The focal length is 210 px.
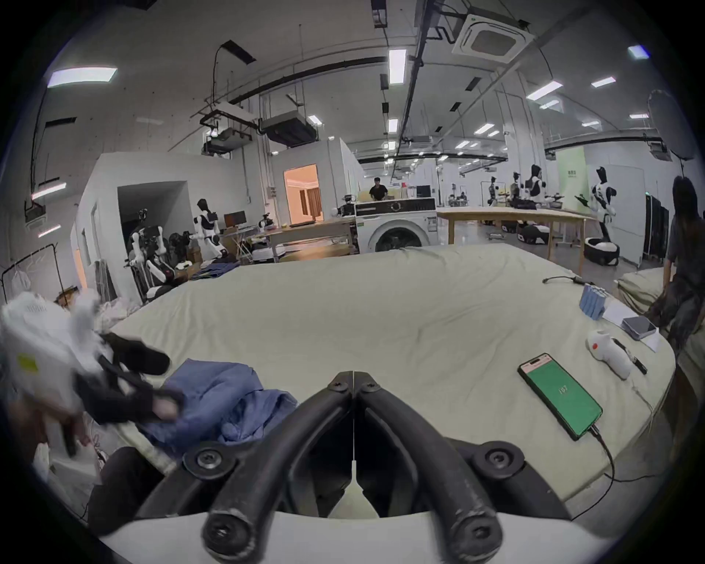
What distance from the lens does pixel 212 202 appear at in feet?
14.65

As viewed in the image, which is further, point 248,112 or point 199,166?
point 199,166

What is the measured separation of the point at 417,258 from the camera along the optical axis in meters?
0.88

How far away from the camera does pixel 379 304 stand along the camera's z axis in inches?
20.89

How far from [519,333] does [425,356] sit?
0.21 metres

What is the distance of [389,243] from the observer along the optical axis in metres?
1.51

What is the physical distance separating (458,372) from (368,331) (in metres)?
0.20

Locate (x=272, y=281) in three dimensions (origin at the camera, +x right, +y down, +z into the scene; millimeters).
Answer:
(-347, -5, 860)

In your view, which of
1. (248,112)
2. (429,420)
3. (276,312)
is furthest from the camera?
(248,112)

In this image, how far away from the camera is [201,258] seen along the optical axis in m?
4.17

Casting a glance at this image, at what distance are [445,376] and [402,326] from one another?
159 millimetres

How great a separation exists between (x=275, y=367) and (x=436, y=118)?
9537 mm

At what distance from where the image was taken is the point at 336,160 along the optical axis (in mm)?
5655

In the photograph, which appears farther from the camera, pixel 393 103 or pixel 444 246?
pixel 393 103

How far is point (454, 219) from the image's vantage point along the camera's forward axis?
1.35m

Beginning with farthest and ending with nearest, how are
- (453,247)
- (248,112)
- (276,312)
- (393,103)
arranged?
(393,103)
(248,112)
(453,247)
(276,312)

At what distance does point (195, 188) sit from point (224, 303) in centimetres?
529.4

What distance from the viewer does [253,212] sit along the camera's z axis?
571.2cm

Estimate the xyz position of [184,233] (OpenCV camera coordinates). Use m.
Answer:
(-3.698, -1.076, 3.555)

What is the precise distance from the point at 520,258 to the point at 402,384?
0.83 metres

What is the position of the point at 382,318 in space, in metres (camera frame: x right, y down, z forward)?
(0.069, 0.083, 0.466)

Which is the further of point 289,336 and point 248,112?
point 248,112

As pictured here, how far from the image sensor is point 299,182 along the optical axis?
6253 millimetres
